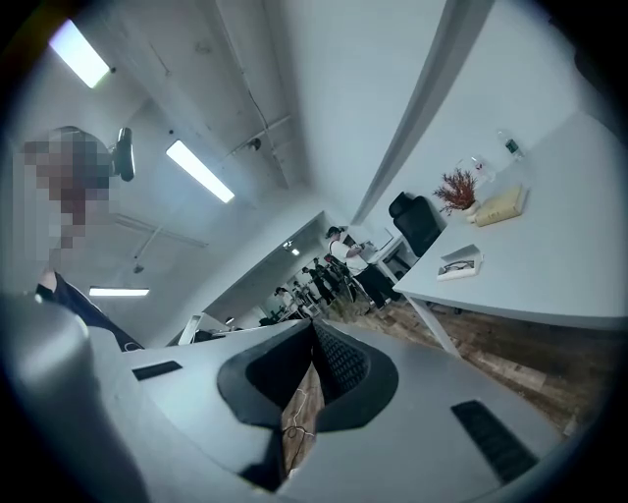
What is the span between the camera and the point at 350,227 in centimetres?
313.7

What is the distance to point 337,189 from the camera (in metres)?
2.408

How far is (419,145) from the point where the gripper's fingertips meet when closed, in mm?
1486

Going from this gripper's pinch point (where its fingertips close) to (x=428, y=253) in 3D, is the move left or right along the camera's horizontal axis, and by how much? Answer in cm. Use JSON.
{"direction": "right", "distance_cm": 66.7}

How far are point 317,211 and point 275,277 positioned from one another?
2.580 meters

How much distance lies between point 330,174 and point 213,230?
285.4 centimetres

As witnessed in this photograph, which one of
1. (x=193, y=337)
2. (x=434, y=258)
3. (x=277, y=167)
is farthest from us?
(x=277, y=167)

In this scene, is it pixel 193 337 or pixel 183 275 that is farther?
pixel 183 275

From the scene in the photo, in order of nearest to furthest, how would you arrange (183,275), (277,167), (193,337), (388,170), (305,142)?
(193,337), (388,170), (305,142), (277,167), (183,275)

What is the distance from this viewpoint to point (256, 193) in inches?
118.43

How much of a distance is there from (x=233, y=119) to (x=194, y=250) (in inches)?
122.32

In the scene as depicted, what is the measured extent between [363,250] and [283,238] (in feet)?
5.496

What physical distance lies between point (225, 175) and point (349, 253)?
242.1 cm

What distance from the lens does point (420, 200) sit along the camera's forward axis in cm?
124.7

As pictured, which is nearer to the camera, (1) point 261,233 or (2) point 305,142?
(2) point 305,142

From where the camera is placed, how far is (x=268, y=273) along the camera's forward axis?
4645 millimetres

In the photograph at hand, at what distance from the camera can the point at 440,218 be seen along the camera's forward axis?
120.2 centimetres

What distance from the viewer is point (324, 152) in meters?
1.909

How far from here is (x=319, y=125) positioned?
1.517 metres

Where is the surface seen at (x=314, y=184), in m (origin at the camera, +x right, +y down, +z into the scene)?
(0.040, -1.391, 3.032)

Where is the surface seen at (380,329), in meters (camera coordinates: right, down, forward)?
(0.905, 1.077, 1.751)

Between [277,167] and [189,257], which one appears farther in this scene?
[189,257]

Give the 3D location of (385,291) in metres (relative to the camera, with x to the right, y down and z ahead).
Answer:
(1.160, 0.674, 2.195)

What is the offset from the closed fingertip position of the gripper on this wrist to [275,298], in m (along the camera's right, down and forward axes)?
(-1.175, 1.496, 4.395)

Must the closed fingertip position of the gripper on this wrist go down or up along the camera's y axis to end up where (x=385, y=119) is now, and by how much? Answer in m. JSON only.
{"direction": "up", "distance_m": 1.054}

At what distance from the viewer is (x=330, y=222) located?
3411 millimetres

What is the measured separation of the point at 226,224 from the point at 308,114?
2.888m
